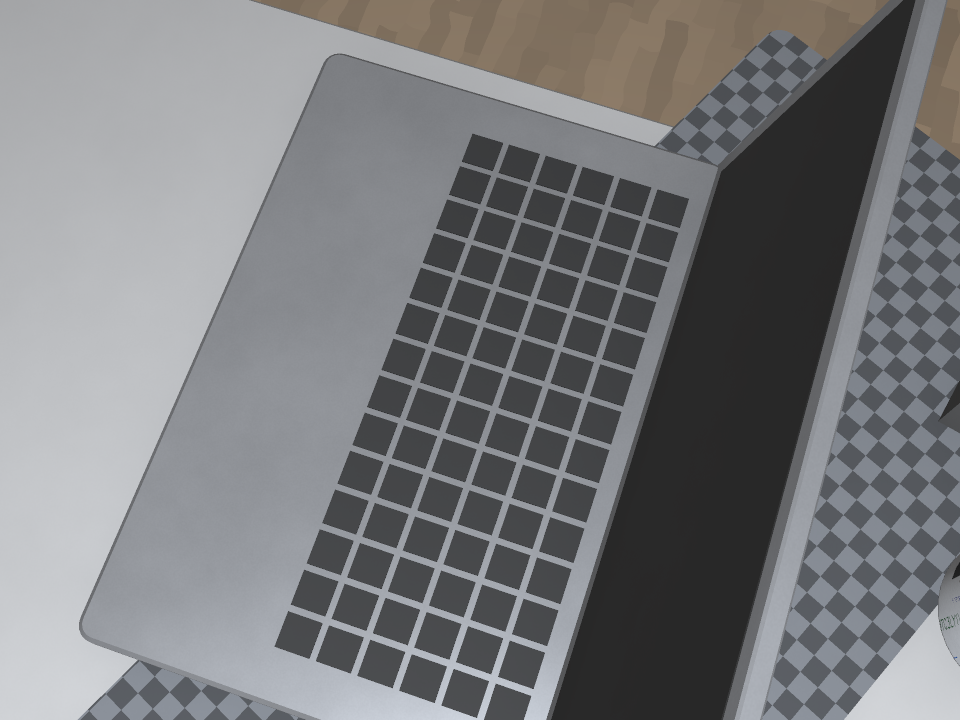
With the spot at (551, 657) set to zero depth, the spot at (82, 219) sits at eight centimetres.
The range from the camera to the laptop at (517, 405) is fifty-nine centimetres.
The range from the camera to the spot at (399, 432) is fifty-eight centimetres.
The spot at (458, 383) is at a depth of fifty-nine centimetres.
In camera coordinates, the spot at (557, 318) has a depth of sixty centimetres.
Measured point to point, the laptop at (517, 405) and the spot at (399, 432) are six centimetres apart.
